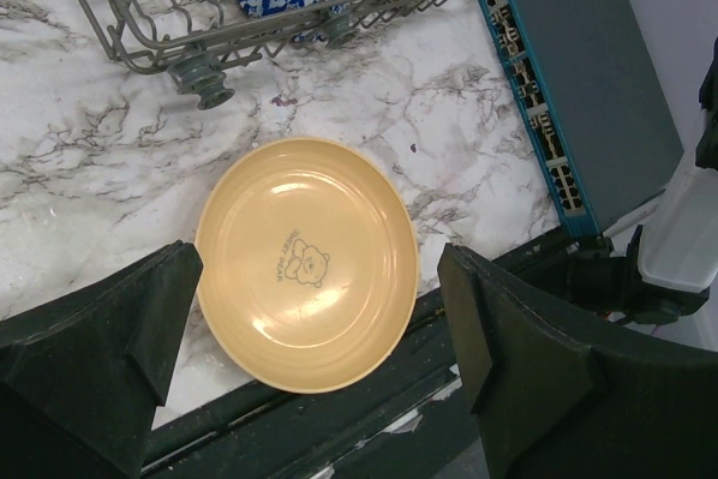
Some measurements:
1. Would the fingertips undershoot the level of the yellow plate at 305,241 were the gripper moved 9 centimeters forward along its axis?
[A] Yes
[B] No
[A]
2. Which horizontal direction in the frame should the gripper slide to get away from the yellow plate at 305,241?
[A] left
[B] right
[B]
